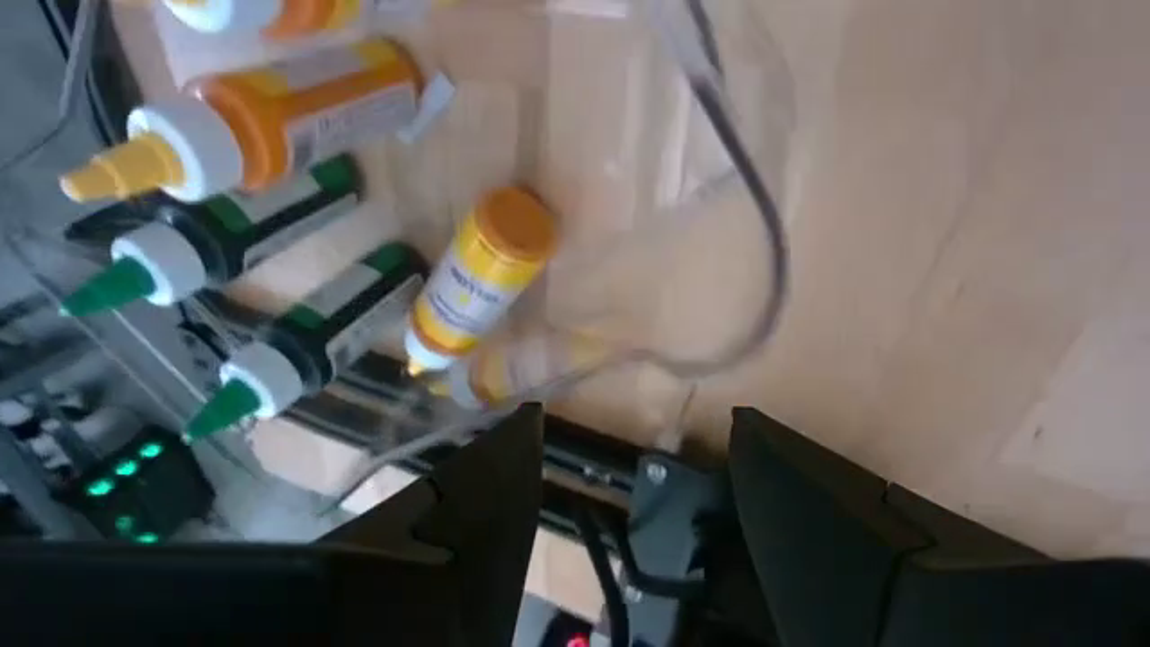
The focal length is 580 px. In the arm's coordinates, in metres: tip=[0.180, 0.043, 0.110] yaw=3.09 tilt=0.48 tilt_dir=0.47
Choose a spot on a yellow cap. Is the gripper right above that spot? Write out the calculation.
Yellow cap: pixel (137, 164)
Going straight down, the gripper lands at: (756, 202)
Offset right in the picture: about -0.151 m
Offset up in the picture: about 0.029 m
Picture right, in the arm's axes = (cos(yaw), sin(yaw)) = (cos(3.09), sin(3.09)) = (-0.999, 0.052)
Picture up, in the arm's axes = (-sin(yaw), cos(yaw)) = (-0.052, -0.999)
Move = offset right * picture right + offset up * picture up = -0.151 * (-0.999, 0.052) + 0.029 * (-0.052, -0.999) = (0.149, -0.037) m
Goal = tip + move = (0.180, 0.043) + (0.149, -0.037) = (0.329, 0.006) m
Distance to move = sqrt(0.149^2 + (-0.037)^2) = 0.154 m
Lined up (within 0.02 m)? 0.154 >= 0.02, so no
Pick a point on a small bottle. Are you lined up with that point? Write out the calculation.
Small bottle: pixel (281, 369)
Going straight down, the gripper lands at: (756, 202)
Offset right in the picture: about -0.156 m
Offset up in the picture: about -0.058 m
Picture right, in the arm's axes = (cos(yaw), sin(yaw)) = (cos(3.09), sin(3.09)) = (-0.999, 0.052)
Picture up, in the arm's axes = (-sin(yaw), cos(yaw)) = (-0.052, -0.999)
Move = offset right * picture right + offset up * picture up = -0.156 * (-0.999, 0.052) + (-0.058) * (-0.052, -0.999) = (0.159, 0.050) m
Goal = tip + move = (0.180, 0.043) + (0.159, 0.050) = (0.339, 0.093) m
Distance to move = sqrt(0.159^2 + 0.050^2) = 0.167 m
Lined up (within 0.02 m)? 0.167 >= 0.02, so no
